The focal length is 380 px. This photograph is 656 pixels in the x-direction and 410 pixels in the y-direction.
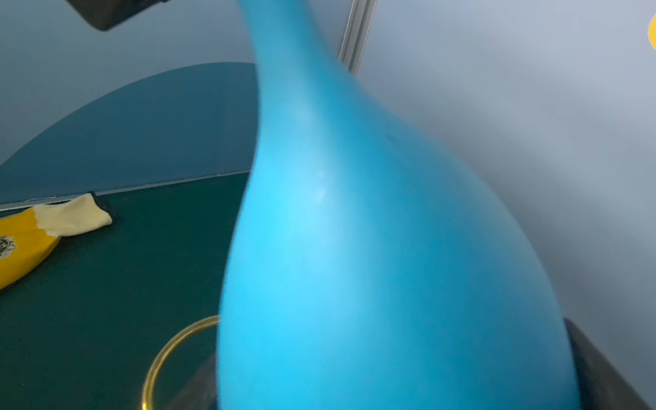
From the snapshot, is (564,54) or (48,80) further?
(48,80)

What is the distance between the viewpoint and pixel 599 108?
15.57 inches

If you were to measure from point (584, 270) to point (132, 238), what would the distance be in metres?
0.660

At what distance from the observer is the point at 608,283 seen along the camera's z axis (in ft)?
1.413

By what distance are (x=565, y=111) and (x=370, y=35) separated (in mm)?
464

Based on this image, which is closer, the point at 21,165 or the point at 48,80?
the point at 48,80

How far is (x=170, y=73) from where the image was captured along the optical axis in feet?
2.288

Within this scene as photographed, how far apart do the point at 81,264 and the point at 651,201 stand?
74.3 cm

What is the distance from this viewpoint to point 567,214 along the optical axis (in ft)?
1.505

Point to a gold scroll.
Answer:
(164, 355)

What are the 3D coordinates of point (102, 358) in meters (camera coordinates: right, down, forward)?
(-0.260, 0.162, 0.547)

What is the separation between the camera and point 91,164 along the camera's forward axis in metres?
0.756

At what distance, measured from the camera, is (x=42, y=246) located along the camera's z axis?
0.610 meters

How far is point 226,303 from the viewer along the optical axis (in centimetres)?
7.9

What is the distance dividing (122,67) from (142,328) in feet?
1.236

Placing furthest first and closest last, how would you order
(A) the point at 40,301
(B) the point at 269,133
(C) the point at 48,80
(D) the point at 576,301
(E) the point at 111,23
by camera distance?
(C) the point at 48,80, (A) the point at 40,301, (D) the point at 576,301, (E) the point at 111,23, (B) the point at 269,133

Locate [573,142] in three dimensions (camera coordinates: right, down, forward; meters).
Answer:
(0.311, -0.071, 0.432)

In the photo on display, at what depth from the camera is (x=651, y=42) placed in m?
0.334
